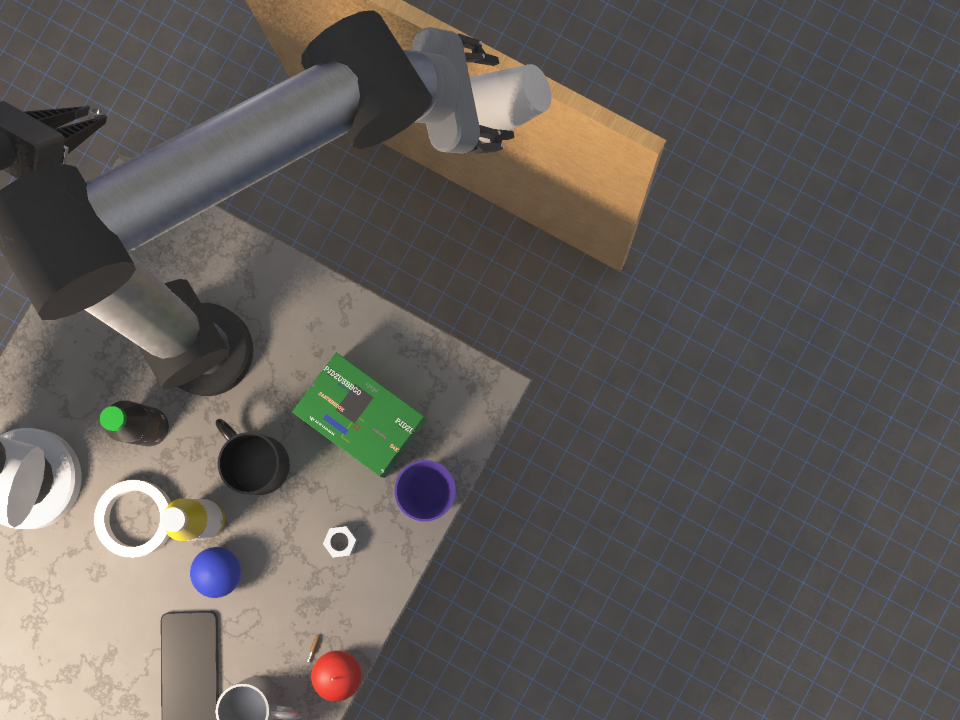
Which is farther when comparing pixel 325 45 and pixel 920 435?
pixel 920 435

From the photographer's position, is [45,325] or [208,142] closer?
[208,142]

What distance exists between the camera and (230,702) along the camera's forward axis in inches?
74.08

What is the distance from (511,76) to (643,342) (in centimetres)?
105.2

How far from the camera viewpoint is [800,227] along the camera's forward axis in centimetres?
259.8

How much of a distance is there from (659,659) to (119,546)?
3.463 feet

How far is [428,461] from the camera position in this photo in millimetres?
1837

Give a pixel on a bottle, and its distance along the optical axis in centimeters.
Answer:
[134,423], 179.6 centimeters

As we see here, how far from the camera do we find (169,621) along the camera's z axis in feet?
6.221

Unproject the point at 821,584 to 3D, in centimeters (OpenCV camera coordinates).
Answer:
(60.6, 39.8, 252.6)

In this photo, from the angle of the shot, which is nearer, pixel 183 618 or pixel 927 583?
pixel 183 618

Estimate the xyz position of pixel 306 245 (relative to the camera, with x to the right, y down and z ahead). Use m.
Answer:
(-0.321, -0.212, 2.633)

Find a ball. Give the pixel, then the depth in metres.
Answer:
[215,572], 1.843 metres

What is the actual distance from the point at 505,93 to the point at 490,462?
1081mm

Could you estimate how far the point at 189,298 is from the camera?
5.720 feet

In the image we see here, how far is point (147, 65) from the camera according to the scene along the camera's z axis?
8.803 ft

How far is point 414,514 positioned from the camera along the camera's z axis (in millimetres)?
1846

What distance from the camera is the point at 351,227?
2633 millimetres

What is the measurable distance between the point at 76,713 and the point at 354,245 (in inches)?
41.21
